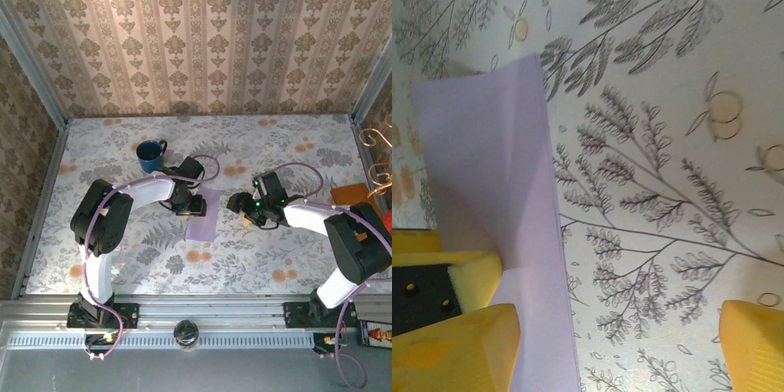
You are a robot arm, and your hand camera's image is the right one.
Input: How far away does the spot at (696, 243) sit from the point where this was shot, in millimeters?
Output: About 102 millimeters from the camera.
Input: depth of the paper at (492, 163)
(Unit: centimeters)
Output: I'd say 17.9 centimeters.
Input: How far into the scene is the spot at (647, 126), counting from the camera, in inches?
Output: That's 4.2 inches.
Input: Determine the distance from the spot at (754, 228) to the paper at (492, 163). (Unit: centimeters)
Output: Roughly 13.8 centimeters.
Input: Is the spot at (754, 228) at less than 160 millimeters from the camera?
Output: Yes
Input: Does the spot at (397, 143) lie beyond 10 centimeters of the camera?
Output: Yes
